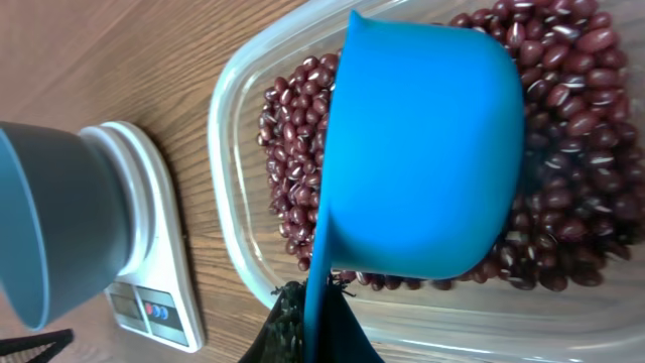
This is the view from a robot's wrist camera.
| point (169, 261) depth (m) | 0.28 |
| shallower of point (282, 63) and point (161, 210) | point (282, 63) |
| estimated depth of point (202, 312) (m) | 0.30 |
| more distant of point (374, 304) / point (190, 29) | point (190, 29) |
